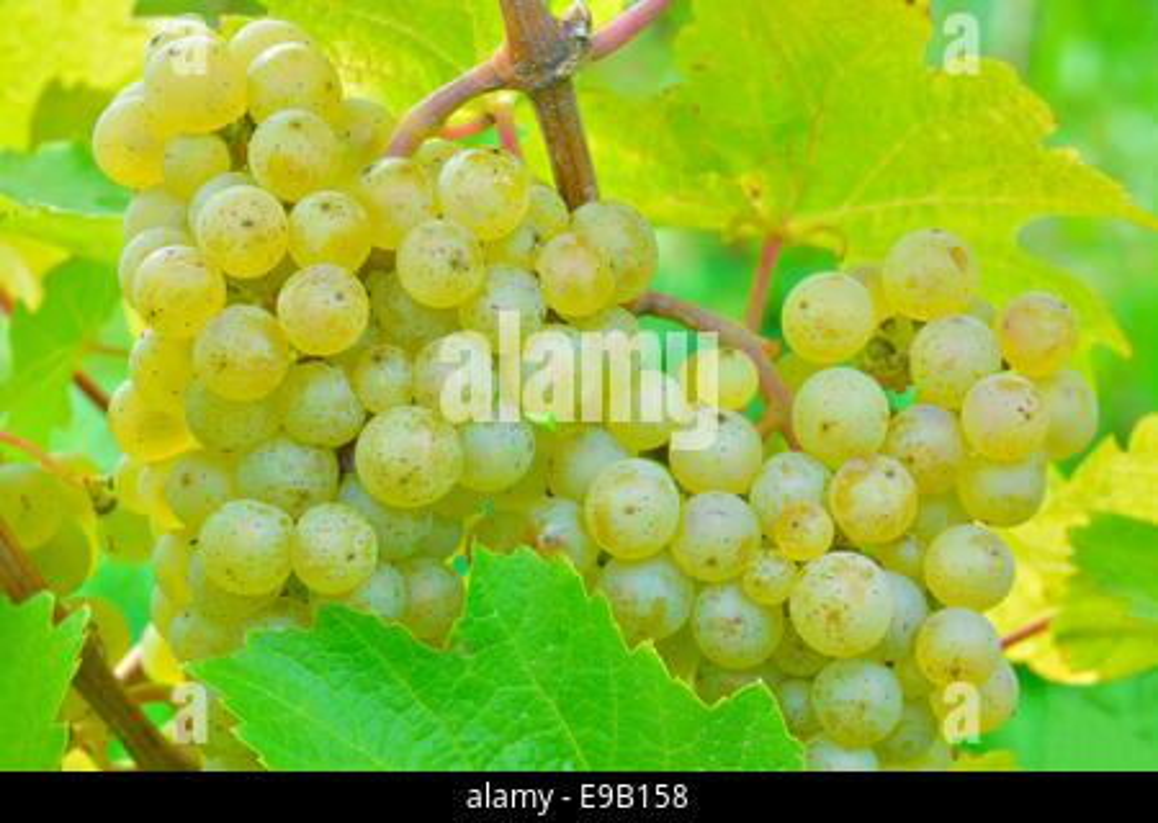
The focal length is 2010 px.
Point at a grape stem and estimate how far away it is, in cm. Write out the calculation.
Pixel: (739, 343)
Edges: (647, 291), (799, 443)
Apparent size = √((799 − 647)² + (443 − 291)²) = 215 px
Physical size ≈ 3.1 cm
Depth = focal length × physical size ÷ apparent size = 2010 × 3.1 ÷ 215 = 29.0 cm
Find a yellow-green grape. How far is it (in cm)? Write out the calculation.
Pixel: (407, 456)
Edges: (356, 459), (464, 459)
Apparent size = 464 − 356 = 108 px
Physical size ≈ 1.4 cm
Depth = focal length × physical size ÷ apparent size = 2010 × 1.4 ÷ 108 = 26.1 cm
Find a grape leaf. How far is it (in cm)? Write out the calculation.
Pixel: (487, 690)
Edges: (194, 669), (775, 711)
Apparent size = √((775 − 194)² + (711 − 669)²) = 583 px
Physical size ≈ 7.4 cm
Depth = focal length × physical size ÷ apparent size = 2010 × 7.4 ÷ 583 = 25.5 cm
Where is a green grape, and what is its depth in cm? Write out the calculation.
Pixel: (842, 605)
Edges: (835, 657), (847, 554)
Apparent size = √((847 − 835)² + (657 − 554)²) = 104 px
Physical size ≈ 1.4 cm
Depth = focal length × physical size ÷ apparent size = 2010 × 1.4 ÷ 104 = 27.1 cm
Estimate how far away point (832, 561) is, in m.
0.272
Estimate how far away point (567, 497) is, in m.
0.280
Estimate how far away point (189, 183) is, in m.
0.279
